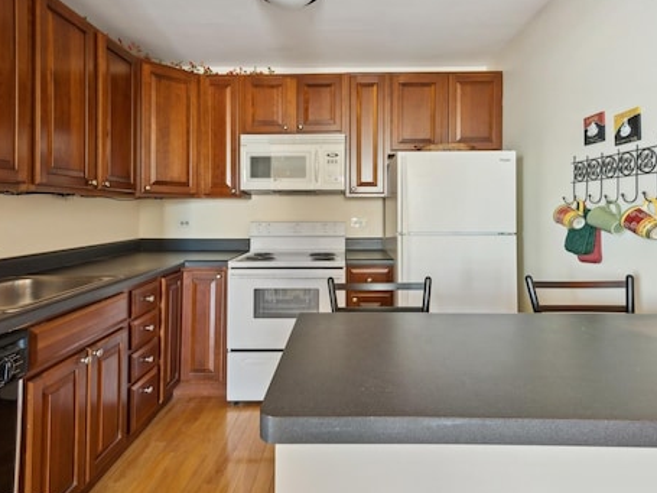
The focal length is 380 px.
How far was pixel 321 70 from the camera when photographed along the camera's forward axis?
9.67ft

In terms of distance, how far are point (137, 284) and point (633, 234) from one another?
2307 mm

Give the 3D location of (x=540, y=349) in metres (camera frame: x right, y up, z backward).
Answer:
(0.52, -0.25, -0.92)

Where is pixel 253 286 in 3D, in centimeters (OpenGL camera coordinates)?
(-48, -25, -249)

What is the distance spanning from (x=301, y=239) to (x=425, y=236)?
111cm

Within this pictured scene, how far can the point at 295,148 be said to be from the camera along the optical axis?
2.71 metres

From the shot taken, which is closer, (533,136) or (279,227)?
(533,136)

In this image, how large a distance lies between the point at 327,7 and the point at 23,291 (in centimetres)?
212

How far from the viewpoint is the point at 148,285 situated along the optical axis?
2148 mm

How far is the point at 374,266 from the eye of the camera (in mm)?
2573

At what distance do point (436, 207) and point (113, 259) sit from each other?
84.5 inches

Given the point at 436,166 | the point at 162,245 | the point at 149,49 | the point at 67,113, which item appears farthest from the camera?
the point at 162,245

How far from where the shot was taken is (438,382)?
2.44ft

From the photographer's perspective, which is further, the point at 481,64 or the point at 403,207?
the point at 481,64

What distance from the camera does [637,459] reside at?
643 mm

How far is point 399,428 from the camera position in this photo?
61cm

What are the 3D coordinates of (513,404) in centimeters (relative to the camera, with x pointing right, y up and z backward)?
(32, -27, -65)

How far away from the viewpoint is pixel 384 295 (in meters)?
2.54

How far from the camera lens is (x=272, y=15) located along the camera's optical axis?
219cm

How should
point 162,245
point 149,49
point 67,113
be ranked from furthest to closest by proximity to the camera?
point 162,245, point 149,49, point 67,113

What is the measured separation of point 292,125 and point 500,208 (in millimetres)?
1558

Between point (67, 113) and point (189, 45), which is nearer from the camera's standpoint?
point (67, 113)

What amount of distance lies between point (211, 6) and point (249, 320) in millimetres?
1873
